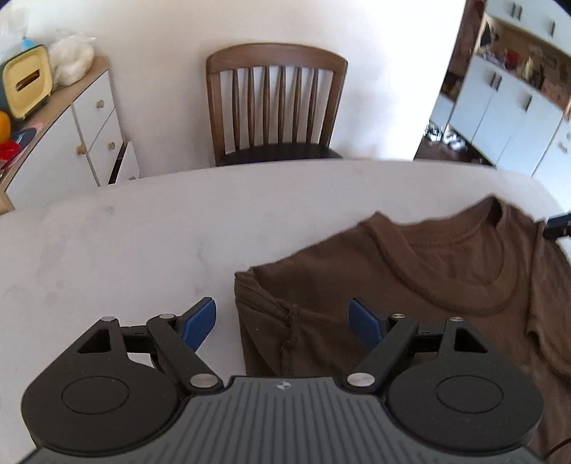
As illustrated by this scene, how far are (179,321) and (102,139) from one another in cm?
63.5

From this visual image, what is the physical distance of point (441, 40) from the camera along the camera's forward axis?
27.74 inches

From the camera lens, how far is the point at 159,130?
75.4cm

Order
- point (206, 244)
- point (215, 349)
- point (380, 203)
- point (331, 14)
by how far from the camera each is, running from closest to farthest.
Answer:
point (215, 349) < point (206, 244) < point (380, 203) < point (331, 14)

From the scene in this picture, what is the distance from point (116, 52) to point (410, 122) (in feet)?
3.783

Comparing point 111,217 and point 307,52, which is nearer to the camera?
point 111,217

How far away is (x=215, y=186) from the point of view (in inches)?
8.40

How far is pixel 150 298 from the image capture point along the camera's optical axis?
145mm

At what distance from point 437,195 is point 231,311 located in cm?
22.5

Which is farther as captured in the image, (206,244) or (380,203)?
(380,203)

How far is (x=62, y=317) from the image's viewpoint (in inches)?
4.84

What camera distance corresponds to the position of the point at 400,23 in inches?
25.31

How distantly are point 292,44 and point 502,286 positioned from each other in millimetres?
784

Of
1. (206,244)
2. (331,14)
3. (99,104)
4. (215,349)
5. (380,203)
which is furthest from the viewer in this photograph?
(331,14)

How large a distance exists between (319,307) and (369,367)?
0.094m

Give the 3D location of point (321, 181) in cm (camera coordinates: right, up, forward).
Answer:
(3.0, 5.1, 23.1)

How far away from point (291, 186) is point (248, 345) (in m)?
0.135

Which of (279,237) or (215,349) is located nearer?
(215,349)

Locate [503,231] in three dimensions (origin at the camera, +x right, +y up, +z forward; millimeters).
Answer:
(232, 8, 219)

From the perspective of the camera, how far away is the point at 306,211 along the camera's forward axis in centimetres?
20.5

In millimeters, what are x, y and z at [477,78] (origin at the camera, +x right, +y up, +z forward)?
(1566, 1323, 1488)

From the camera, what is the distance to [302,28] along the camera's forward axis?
0.626 metres

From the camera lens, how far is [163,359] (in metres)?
0.072
